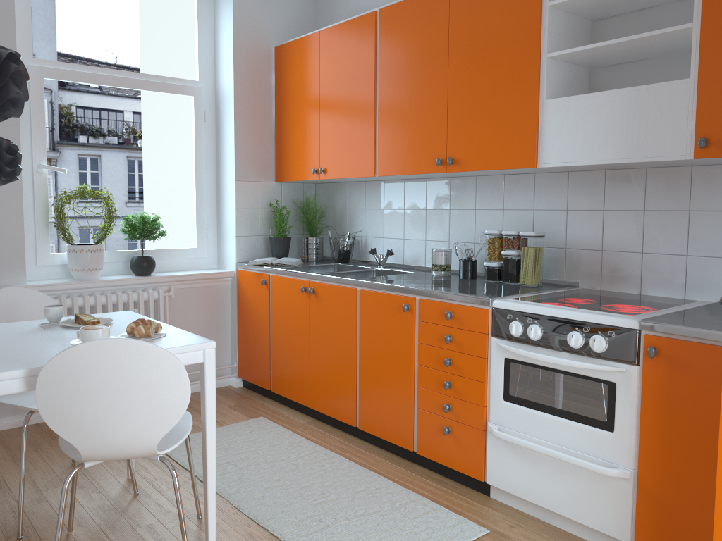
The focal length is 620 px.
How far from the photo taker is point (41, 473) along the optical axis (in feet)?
9.55

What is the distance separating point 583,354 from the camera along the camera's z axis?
2252 mm

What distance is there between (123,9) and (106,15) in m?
0.12

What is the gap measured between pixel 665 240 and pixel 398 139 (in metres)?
1.43

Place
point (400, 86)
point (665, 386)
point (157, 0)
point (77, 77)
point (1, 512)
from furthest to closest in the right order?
point (157, 0)
point (77, 77)
point (400, 86)
point (1, 512)
point (665, 386)

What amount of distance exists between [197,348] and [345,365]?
4.45 feet

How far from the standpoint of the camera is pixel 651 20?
2678 mm

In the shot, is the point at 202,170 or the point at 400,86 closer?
the point at 400,86

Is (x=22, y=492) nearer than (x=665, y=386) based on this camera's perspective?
No

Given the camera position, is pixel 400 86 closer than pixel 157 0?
Yes

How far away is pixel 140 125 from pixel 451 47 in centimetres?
207

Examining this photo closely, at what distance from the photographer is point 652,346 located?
205cm

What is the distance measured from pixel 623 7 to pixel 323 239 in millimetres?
2390

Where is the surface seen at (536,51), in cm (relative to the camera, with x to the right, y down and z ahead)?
(84, -92, 270)

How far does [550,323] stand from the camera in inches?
92.9

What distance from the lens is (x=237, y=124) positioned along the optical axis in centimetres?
417

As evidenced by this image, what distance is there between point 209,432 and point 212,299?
2.12 meters

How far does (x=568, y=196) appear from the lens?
3017 millimetres

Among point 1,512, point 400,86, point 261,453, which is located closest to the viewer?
point 1,512

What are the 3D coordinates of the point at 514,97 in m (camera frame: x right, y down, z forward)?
(0.77, -0.75, 2.81)

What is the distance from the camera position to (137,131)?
4011 millimetres

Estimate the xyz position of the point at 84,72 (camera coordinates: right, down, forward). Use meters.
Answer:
(-1.55, -1.15, 3.77)

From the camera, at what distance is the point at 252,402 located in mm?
3968
